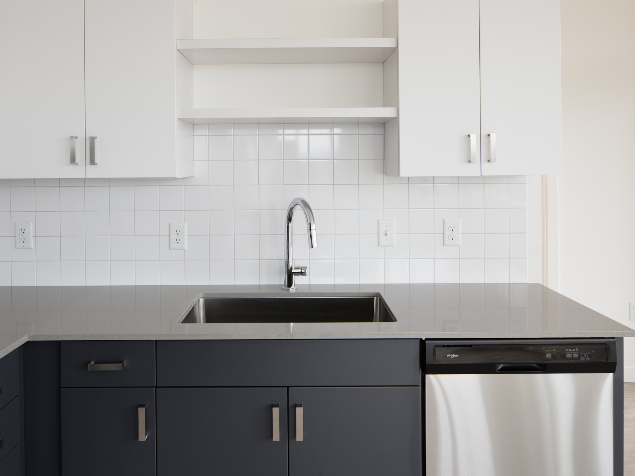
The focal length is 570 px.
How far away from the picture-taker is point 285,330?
5.63ft

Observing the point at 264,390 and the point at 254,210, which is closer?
the point at 264,390

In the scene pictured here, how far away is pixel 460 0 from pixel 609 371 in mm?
1361

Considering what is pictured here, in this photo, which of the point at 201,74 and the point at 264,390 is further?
the point at 201,74

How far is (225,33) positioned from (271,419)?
1.60 meters

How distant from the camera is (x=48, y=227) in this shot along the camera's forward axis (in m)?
2.41

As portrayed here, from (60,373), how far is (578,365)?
5.17 feet

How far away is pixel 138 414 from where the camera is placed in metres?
1.71

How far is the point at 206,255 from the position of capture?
2.45 metres

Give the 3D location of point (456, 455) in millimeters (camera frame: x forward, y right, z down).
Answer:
(1760, 424, 666)

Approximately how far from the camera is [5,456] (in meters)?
1.60

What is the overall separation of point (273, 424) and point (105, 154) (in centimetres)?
113

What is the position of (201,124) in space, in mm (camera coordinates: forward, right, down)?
(2402, -493, -484)

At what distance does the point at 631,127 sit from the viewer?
3.39m

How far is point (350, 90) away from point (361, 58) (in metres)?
0.15

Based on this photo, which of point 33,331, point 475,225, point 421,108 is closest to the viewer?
point 33,331

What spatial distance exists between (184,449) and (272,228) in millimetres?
1026

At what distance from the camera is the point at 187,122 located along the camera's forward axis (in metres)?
2.27

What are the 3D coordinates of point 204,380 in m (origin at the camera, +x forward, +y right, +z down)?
(1.72, -0.35, 0.44)

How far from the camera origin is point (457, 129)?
83.3 inches

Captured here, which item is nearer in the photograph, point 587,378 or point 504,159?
point 587,378

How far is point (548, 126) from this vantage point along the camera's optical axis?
2.12 meters

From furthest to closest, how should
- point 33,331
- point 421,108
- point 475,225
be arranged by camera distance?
1. point 475,225
2. point 421,108
3. point 33,331
